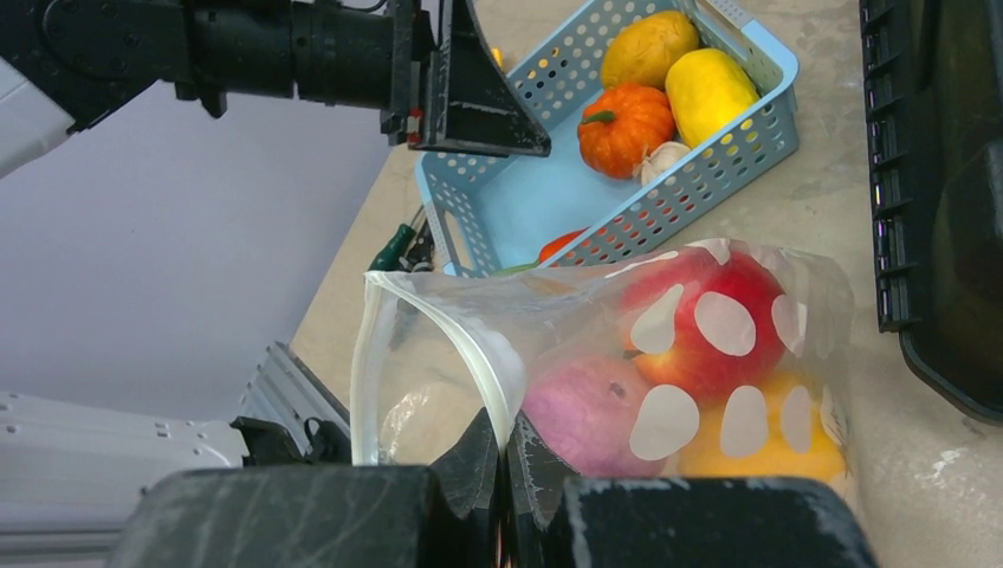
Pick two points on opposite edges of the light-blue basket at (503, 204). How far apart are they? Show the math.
Physical span ≈ 29.5 cm
Edge pixels: (439, 249), (763, 27)
Apparent span = √((763 − 439)² + (249 − 27)²) = 393 px
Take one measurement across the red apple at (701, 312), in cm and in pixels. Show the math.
Physical span ≈ 5.4 cm
Edge pixels: (676, 257), (736, 388)
Apparent span = √((736 − 676)² + (388 − 257)²) = 144 px
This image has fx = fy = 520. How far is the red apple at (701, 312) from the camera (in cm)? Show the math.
Depth = focal length × physical span ÷ apparent span = 520 × 5.4 ÷ 144 = 19.5 cm
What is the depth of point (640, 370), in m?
0.171
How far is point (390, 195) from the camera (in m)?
0.691
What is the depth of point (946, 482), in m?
0.277
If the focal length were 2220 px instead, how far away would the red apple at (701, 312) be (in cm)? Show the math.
Depth = focal length × physical span ÷ apparent span = 2220 × 5.4 ÷ 144 = 83.2 cm
